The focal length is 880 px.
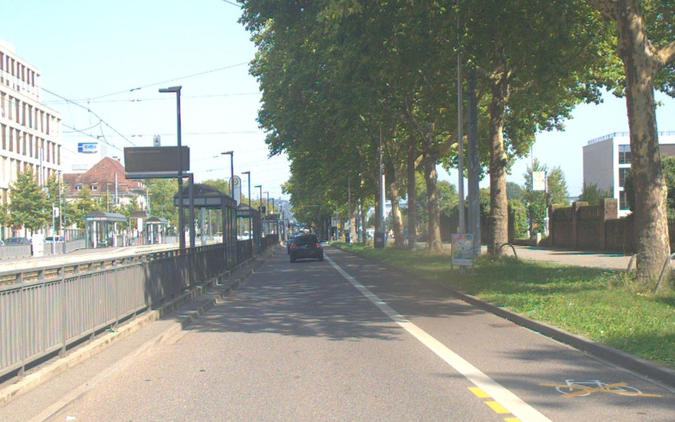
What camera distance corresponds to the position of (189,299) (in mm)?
19205

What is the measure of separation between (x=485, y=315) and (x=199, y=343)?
5821mm

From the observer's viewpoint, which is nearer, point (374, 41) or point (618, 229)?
point (374, 41)

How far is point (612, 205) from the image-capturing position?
45210mm

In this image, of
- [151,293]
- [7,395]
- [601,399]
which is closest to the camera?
[7,395]

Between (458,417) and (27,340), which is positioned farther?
(27,340)

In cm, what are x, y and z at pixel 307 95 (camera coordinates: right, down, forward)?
(-146, -526, 4245)

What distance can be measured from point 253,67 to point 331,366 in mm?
35846

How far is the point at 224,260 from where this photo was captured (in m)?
30.2

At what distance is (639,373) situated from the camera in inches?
385

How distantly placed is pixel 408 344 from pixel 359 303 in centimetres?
701

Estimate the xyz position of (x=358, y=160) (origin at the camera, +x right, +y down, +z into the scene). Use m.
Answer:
(1.75, -4.08, 75.44)

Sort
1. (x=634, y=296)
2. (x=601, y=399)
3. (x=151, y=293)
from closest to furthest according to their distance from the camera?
(x=601, y=399) < (x=151, y=293) < (x=634, y=296)

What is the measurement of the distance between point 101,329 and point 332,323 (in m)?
5.09

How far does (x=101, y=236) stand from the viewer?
78363mm

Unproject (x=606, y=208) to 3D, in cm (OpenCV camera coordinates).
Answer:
(1368, -11, 4517)

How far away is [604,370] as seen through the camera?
9920 millimetres

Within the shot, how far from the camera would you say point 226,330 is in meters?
14.7

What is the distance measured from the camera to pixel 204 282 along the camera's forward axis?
78.2ft

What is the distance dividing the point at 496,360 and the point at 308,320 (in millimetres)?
5835

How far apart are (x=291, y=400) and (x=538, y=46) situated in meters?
20.8

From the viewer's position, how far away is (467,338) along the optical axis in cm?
1284

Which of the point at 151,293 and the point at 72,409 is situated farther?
the point at 151,293
